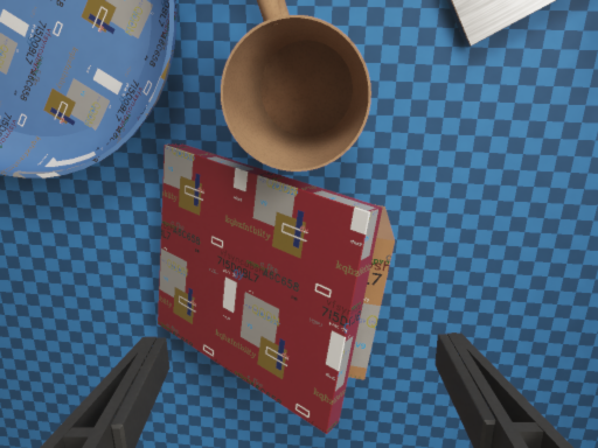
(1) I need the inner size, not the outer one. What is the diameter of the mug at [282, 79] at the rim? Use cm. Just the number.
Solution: 7.3
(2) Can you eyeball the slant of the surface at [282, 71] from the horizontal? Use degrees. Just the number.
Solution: 0
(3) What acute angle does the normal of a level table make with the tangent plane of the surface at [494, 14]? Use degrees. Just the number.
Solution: 90
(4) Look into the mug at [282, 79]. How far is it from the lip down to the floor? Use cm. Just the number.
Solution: 7.4
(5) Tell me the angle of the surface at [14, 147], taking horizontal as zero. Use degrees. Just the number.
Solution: 35
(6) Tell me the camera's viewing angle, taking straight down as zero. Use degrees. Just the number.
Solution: 20
